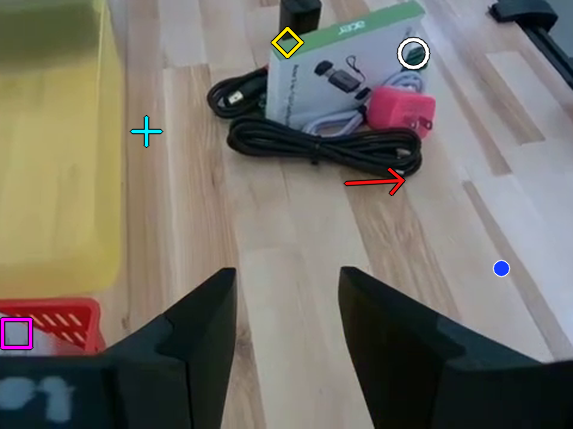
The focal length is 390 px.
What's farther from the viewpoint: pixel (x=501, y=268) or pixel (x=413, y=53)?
pixel (x=413, y=53)
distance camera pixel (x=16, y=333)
16.2 centimetres
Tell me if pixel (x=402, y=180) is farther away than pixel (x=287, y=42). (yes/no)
yes
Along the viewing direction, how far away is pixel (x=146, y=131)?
32.1 centimetres
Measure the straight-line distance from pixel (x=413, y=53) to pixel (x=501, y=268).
21.0 centimetres
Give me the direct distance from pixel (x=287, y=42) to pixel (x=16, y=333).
22.7 centimetres
